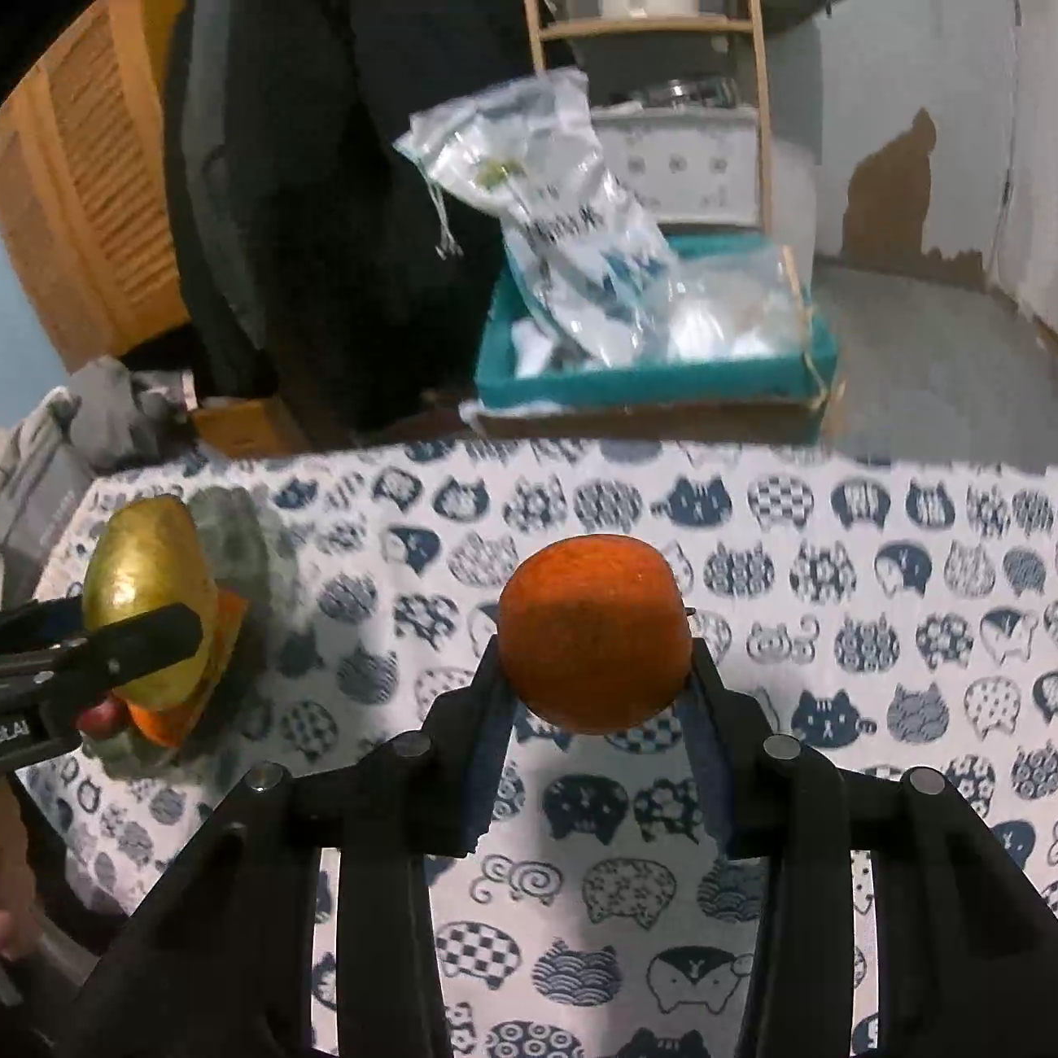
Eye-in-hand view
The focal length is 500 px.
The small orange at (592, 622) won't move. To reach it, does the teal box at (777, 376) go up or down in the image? Down.
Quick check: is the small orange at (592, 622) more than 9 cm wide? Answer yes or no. No.
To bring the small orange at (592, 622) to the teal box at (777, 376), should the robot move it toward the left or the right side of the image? Right.
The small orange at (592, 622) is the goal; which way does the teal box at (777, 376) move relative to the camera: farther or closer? Closer.
